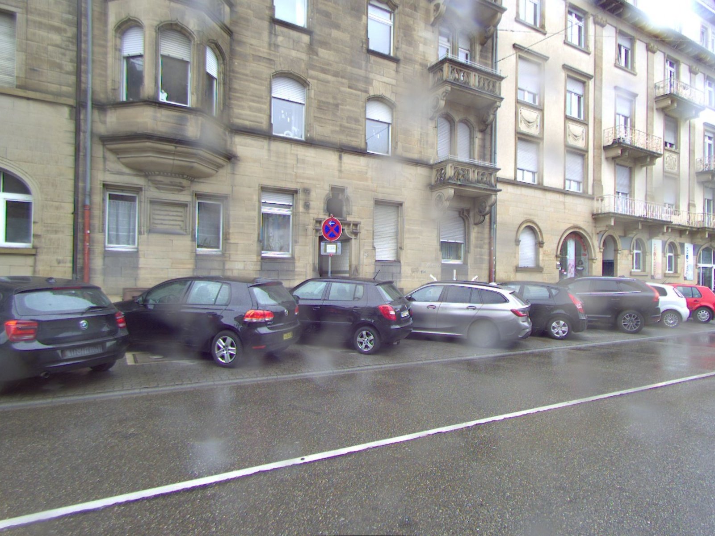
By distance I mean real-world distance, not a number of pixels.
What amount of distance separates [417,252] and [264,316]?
10.2 metres

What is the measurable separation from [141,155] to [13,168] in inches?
112

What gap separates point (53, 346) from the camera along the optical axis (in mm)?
5735

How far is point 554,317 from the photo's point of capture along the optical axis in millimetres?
11932

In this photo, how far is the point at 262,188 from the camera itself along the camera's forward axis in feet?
46.4

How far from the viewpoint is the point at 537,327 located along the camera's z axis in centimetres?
1293

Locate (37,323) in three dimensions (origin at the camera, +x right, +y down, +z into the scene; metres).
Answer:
(-4.06, 0.68, 5.67)

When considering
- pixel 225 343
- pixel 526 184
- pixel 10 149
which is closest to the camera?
pixel 225 343

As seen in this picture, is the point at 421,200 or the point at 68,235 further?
the point at 421,200

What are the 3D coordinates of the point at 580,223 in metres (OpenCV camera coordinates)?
(11.35, -2.19, 22.09)

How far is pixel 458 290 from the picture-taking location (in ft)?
34.6

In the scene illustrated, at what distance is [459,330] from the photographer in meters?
10.5

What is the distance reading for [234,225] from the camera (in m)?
13.5

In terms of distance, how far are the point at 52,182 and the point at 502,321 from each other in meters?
11.6

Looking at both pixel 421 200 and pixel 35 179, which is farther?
pixel 421 200

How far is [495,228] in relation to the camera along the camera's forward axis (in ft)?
62.5

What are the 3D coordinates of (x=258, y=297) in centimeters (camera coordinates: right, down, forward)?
(-174, 50, 784)

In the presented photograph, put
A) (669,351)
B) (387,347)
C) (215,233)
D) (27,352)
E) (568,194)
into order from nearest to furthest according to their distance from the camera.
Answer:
(27,352)
(387,347)
(215,233)
(669,351)
(568,194)

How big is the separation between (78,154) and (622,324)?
16227 mm

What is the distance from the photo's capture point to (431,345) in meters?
10.4

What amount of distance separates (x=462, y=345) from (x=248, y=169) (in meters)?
8.23

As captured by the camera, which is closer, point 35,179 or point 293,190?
point 35,179

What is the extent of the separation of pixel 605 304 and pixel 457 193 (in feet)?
22.9
